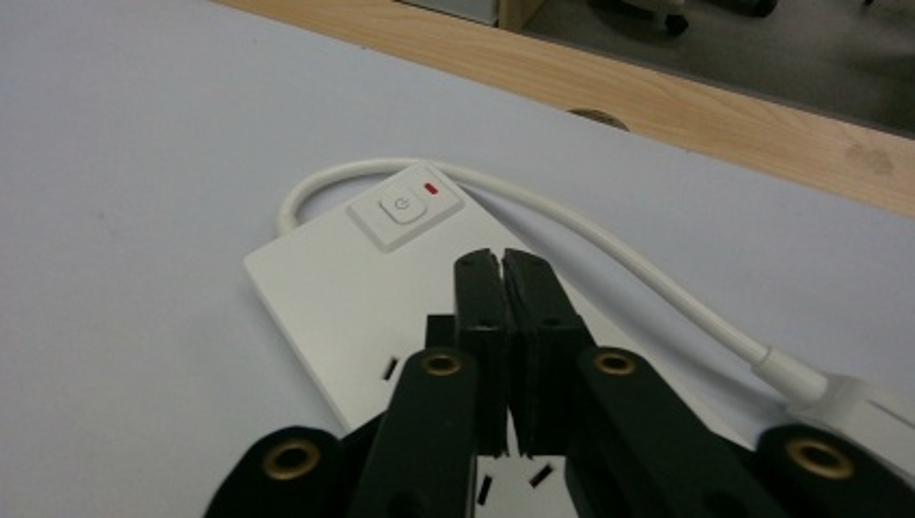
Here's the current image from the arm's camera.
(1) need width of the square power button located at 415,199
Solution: roughly 4.0 cm
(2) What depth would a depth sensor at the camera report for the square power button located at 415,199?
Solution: roughly 18.2 cm
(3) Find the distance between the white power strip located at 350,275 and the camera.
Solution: roughly 16.5 cm
